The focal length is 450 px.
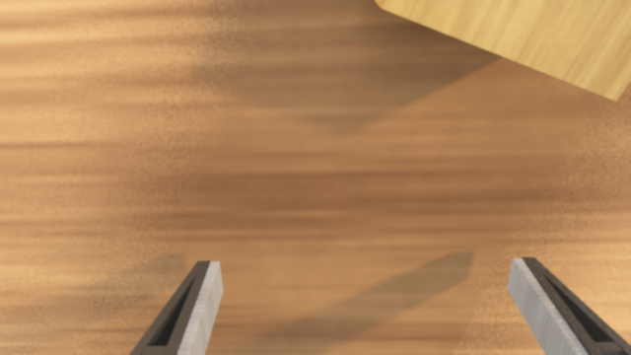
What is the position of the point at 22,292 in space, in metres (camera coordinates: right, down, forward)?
(-0.083, 0.032, 0.128)

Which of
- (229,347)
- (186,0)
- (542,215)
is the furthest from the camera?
(229,347)

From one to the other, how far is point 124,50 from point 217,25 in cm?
2.1

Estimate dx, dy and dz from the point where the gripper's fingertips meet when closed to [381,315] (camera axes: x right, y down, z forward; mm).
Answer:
(7, 16, 20)

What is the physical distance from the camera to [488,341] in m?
0.132

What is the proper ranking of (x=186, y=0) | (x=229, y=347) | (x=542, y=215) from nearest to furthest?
1. (x=186, y=0)
2. (x=542, y=215)
3. (x=229, y=347)

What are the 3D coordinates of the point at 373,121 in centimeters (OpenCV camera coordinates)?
(1.3, -1.3, 10.2)

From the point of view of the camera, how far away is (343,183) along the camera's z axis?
0.360ft

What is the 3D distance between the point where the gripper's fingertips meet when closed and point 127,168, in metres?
0.062

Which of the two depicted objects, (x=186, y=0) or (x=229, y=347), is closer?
(x=186, y=0)

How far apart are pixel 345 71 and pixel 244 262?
5.8cm

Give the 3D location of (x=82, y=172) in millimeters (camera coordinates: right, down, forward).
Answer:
(-57, -1, 110)

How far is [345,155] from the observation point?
0.349 feet

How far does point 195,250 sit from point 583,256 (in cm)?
10.1

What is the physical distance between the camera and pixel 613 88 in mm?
62

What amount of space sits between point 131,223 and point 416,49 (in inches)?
3.21

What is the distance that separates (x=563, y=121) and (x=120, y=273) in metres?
0.118

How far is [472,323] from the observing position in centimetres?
12.9

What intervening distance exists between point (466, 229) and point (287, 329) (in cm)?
5.9

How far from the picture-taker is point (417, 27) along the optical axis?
0.305 feet

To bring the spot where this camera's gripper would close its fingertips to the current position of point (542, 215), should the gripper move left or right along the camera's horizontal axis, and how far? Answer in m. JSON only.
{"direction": "right", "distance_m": 0.045}

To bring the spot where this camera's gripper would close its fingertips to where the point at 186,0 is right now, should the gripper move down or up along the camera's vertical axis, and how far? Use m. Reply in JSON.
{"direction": "up", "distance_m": 0.059}

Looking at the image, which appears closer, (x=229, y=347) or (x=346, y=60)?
(x=346, y=60)

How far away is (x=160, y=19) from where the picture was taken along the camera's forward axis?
93 mm

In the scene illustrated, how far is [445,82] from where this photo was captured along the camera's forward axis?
0.098 meters

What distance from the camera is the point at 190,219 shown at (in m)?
0.115
